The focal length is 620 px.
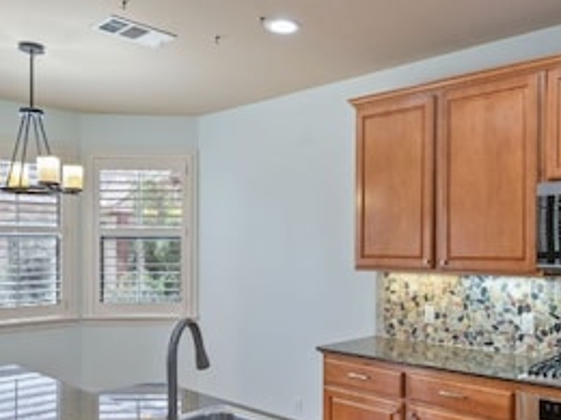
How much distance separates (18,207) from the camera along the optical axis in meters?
5.30

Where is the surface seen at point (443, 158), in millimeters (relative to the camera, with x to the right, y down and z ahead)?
(896, -275, 3346)

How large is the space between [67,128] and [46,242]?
1007 millimetres

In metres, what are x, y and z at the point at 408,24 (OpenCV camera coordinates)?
(0.68, -0.96, 3.27)

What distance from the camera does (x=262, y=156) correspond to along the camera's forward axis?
16.5ft

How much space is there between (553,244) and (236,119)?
10.2 ft

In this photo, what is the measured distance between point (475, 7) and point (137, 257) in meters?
3.72

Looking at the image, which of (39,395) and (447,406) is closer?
(39,395)

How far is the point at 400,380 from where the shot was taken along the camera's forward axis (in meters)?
3.14

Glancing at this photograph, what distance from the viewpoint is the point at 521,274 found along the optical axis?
299 centimetres

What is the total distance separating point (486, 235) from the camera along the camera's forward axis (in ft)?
10.3

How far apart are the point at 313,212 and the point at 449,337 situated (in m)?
1.43

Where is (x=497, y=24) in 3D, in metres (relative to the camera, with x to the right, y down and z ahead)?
(1.14, -0.96, 3.25)

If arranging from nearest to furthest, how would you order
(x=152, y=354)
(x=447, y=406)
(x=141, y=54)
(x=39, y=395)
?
(x=39, y=395), (x=447, y=406), (x=141, y=54), (x=152, y=354)

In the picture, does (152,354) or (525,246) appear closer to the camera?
(525,246)

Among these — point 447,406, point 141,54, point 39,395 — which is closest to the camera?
point 39,395

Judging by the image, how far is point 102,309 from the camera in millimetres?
5571

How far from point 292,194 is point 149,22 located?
1788 mm

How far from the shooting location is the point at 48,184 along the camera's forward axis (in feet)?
12.1

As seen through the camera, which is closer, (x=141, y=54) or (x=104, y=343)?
(x=141, y=54)

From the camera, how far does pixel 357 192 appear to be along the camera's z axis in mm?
3790

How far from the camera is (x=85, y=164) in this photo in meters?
5.64

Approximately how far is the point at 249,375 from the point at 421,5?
3217mm
